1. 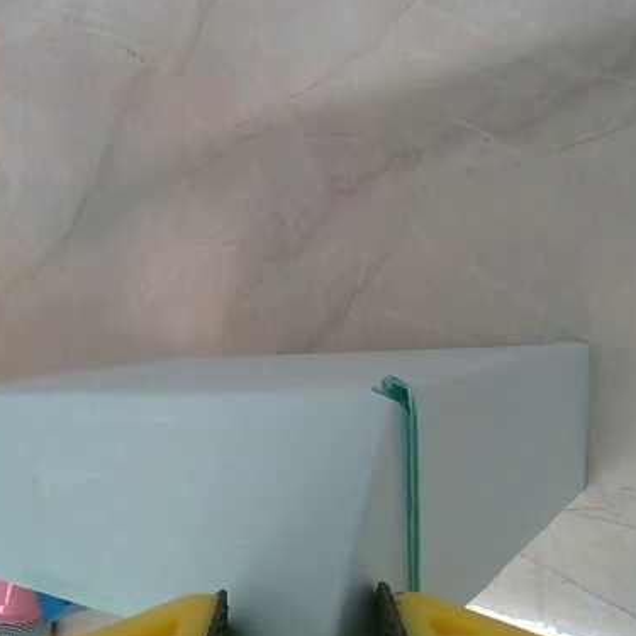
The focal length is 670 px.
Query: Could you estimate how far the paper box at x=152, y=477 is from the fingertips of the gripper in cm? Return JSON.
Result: {"estimate_cm": 4.1}
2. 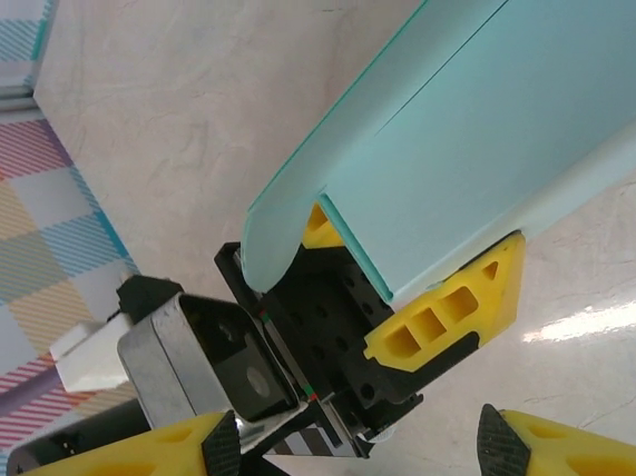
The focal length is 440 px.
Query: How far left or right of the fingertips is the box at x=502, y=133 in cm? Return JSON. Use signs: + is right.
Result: {"right_cm": 3.2}
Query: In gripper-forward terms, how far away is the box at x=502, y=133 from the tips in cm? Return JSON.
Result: {"estimate_cm": 3.4}
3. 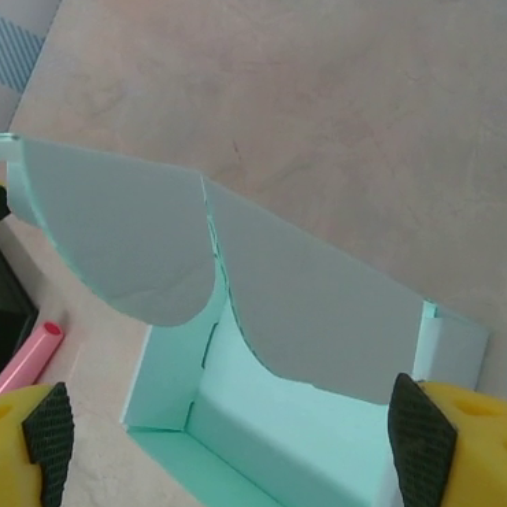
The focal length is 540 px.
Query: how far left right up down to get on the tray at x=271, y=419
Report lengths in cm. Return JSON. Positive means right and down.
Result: {"right_cm": 2.2, "down_cm": 13.2}
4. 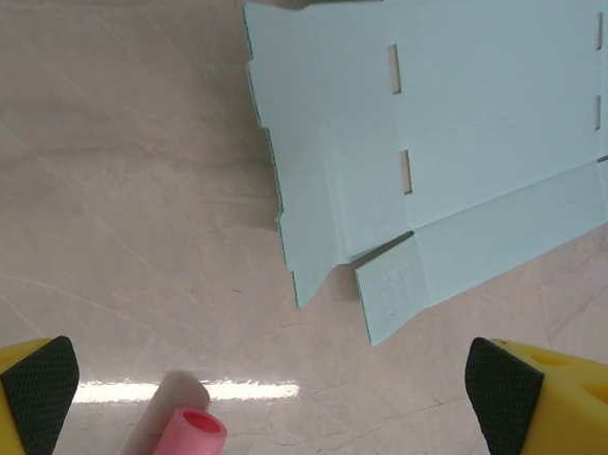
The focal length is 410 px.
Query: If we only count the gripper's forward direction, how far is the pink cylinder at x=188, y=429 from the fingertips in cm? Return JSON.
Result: {"estimate_cm": 2.6}
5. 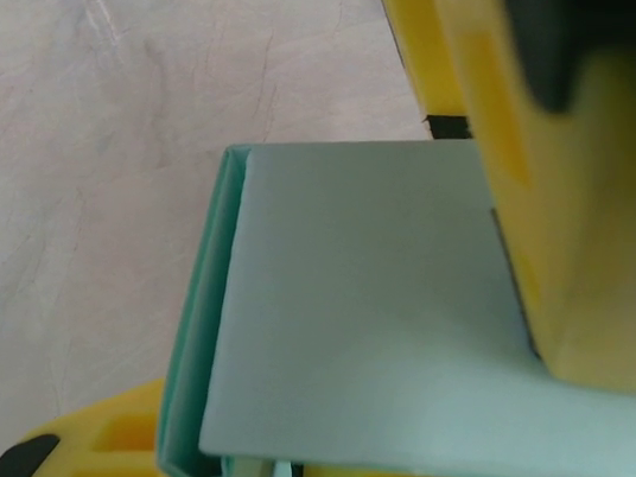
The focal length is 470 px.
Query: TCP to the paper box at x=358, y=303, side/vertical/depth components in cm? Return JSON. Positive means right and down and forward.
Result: {"right_cm": 1.0, "down_cm": -4.2, "forward_cm": -2.8}
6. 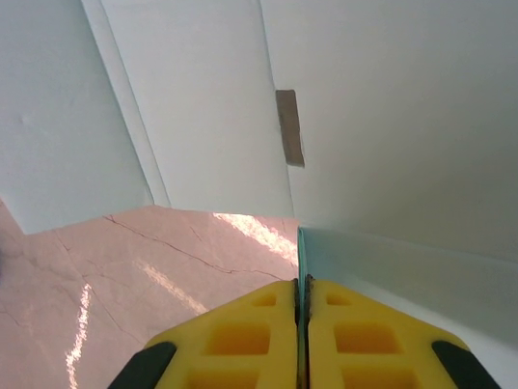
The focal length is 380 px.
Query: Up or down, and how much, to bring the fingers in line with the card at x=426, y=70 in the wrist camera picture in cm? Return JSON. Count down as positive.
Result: {"down_cm": -5.5}
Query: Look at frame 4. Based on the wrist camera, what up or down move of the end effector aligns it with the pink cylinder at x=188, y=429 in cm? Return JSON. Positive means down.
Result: {"down_cm": 6.1}
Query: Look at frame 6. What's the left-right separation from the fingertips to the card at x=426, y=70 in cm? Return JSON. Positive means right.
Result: {"right_cm": 2.4}
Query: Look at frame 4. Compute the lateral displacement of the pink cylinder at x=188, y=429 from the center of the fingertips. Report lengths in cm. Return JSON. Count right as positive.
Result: {"right_cm": -2.8}
